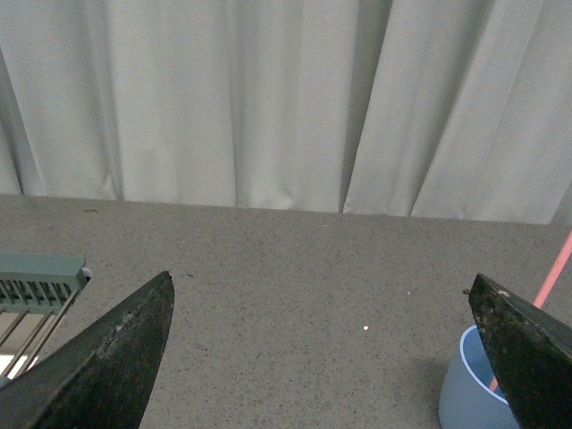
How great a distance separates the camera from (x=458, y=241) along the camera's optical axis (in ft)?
1.99

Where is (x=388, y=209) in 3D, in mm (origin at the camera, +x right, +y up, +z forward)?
(188, 19, 652)

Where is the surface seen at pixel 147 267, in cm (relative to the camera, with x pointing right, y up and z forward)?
(-19.6, -6.8, 50.7)

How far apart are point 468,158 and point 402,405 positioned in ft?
1.32

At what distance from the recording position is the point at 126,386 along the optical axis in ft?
0.25

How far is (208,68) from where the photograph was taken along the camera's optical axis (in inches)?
20.34

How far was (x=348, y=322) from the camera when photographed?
1.459 feet

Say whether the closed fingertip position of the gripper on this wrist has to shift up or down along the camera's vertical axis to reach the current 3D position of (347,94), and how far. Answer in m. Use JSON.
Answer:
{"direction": "up", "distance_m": 0.208}

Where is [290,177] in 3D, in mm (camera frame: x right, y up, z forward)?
(9, 73, 614)

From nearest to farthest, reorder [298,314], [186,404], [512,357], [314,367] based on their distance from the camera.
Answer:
[512,357] → [186,404] → [314,367] → [298,314]

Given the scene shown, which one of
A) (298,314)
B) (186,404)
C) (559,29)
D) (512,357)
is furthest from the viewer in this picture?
(559,29)

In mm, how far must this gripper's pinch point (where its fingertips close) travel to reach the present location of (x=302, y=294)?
385

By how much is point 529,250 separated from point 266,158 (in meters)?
0.47

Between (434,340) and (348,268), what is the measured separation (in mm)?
152

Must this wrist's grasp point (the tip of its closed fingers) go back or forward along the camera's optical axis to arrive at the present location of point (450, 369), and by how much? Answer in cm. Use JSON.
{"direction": "forward", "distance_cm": 21.7}

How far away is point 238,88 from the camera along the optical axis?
538 millimetres

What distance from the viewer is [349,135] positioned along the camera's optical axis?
0.58m

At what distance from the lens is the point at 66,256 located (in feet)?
1.66

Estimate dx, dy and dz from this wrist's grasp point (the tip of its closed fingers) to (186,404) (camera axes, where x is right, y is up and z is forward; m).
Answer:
(-0.106, -0.159, 0.245)

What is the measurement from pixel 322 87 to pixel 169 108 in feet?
0.78

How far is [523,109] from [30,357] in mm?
740

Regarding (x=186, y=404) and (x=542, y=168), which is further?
(x=542, y=168)

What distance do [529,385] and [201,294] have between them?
1.406 ft

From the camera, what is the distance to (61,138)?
0.58 m

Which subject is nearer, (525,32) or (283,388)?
(283,388)

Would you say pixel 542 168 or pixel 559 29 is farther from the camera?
pixel 542 168

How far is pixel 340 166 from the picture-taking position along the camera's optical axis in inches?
23.57
